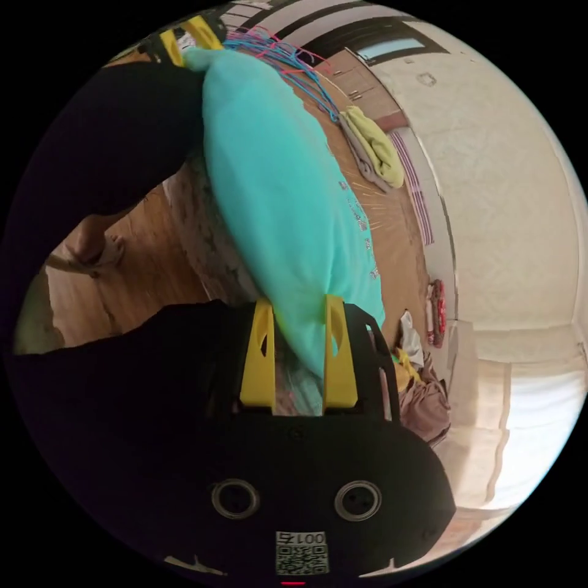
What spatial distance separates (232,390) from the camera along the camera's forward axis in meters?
0.061

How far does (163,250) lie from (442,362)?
84.74 inches

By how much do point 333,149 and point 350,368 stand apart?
422mm

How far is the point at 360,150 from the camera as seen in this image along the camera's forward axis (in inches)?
13.56

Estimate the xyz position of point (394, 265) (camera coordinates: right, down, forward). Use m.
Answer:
(0.336, -0.115, 0.523)

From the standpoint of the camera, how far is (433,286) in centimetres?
144.3

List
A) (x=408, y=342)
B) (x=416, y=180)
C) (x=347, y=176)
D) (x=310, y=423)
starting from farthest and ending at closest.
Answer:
(x=416, y=180) > (x=408, y=342) > (x=347, y=176) > (x=310, y=423)

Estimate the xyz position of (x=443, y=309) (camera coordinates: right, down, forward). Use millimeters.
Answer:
(1399, 96, 1260)

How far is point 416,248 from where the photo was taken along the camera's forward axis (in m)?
1.101

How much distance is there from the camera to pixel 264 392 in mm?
62

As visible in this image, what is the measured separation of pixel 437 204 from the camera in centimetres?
121.0

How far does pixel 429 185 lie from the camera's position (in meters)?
1.170

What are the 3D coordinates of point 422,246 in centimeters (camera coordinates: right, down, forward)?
(136.6, -56.5, 149.2)

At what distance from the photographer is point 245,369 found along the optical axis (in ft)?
0.230

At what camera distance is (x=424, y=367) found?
0.502m

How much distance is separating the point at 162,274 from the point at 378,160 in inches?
30.02

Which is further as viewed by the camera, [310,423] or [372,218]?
[372,218]

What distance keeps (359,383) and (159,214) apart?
2.450 ft

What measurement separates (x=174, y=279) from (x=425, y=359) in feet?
3.176

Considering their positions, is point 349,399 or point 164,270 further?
point 164,270

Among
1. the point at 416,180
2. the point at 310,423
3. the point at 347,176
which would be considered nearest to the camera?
the point at 310,423

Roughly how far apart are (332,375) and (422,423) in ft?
1.775
